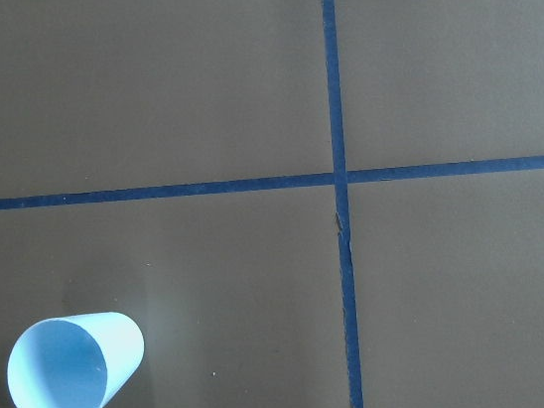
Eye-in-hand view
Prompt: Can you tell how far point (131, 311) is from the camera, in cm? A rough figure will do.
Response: 40cm

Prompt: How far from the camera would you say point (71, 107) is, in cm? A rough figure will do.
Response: 41cm

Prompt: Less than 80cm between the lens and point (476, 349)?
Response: yes

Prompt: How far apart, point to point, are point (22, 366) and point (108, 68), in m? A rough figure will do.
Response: 0.25m

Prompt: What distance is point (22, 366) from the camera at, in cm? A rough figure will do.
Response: 33cm

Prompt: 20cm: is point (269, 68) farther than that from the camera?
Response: yes

